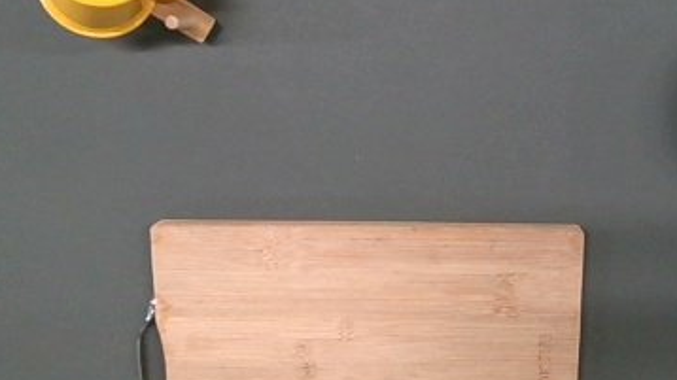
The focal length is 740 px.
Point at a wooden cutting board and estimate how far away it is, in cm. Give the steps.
Pixel: (362, 365)
Opposite edges: (167, 363), (575, 369)
Span in pixels = sqrt((575 - 167)**2 + (369 - 363)**2) = 408 px
Real span ~ 32.2 cm
Depth = focal length * real span / span in pixels = 740 * 32.2 / 408 = 58.4 cm
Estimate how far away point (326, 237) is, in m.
0.558
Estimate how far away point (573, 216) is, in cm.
56.3
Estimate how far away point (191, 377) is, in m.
0.581
